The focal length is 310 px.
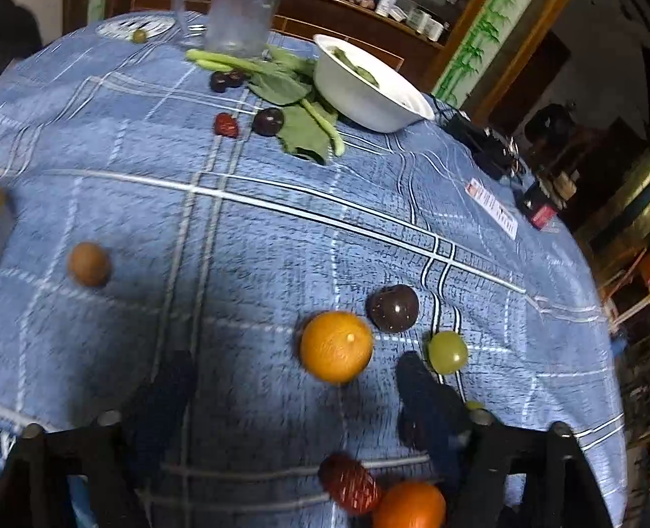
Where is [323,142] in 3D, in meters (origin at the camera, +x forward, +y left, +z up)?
(0.247, 0.000, 0.104)

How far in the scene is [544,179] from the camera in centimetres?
35.8

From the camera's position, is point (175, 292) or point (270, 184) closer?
point (175, 292)

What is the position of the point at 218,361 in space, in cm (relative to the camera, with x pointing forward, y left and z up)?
(12.4, 4.6, -4.3)

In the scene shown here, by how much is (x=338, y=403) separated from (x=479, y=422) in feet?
0.248

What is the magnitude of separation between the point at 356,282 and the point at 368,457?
0.316ft

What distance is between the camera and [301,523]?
0.312ft

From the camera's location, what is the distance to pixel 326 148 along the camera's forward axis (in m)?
0.244

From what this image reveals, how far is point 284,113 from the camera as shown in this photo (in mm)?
256

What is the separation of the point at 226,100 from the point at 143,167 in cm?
12.9

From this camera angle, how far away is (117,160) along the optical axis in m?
0.150

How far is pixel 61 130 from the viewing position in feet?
0.472

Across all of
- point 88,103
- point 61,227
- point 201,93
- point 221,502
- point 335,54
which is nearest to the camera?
point 221,502

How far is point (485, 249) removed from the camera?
0.842ft

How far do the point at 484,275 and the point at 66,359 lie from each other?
0.875ft

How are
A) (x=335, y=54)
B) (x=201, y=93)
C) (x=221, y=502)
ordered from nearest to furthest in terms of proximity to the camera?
(x=221, y=502) → (x=201, y=93) → (x=335, y=54)

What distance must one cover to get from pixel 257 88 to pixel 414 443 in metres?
0.320

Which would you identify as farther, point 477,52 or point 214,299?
point 477,52

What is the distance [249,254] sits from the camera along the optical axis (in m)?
0.160

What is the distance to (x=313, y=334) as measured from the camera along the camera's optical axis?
0.425 feet

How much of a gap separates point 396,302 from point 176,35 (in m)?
0.449

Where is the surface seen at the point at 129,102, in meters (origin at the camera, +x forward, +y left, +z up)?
(0.194, 0.162, 0.140)

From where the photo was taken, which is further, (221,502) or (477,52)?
(477,52)
